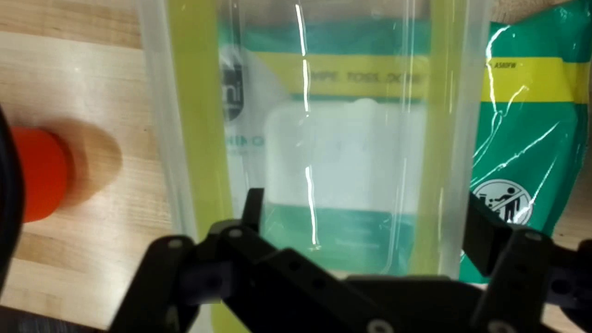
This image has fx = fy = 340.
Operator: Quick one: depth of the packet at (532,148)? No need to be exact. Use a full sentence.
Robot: The distance from the camera to the packet at (532,148) is 0.18m.
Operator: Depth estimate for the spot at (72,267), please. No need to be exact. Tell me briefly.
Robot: The spot at (72,267) appears at a camera distance of 0.28m.
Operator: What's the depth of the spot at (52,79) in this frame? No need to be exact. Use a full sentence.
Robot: The distance between the lens and the spot at (52,79) is 0.25m.
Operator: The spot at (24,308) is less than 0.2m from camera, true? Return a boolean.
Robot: False
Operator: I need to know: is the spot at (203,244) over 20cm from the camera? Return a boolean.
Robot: False
